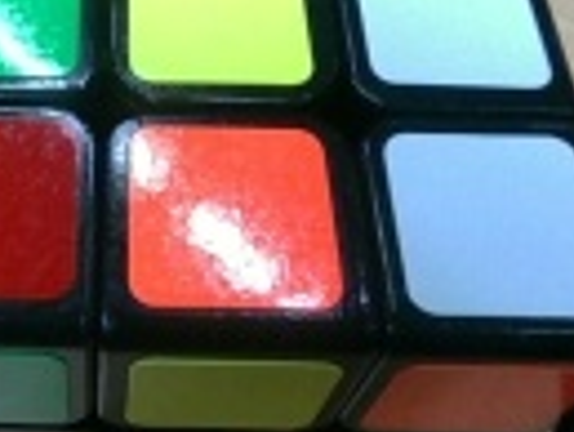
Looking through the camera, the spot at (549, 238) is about 8 centimeters away.
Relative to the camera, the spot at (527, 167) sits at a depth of 8 centimeters.
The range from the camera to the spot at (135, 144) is 7 centimeters.
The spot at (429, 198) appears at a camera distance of 8 centimeters.
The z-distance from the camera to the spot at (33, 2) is 8 centimeters.
